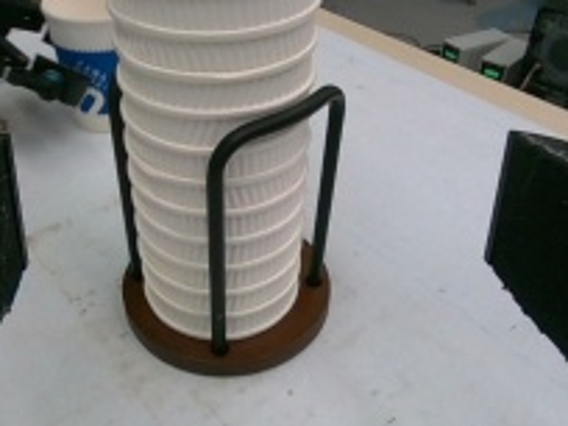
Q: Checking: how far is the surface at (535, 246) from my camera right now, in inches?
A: roughly 4.0 in
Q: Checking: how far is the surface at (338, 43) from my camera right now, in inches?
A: roughly 23.2 in
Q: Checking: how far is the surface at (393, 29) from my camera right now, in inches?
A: roughly 97.1 in
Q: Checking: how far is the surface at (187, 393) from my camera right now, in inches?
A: roughly 10.6 in
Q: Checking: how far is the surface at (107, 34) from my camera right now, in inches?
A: roughly 15.8 in
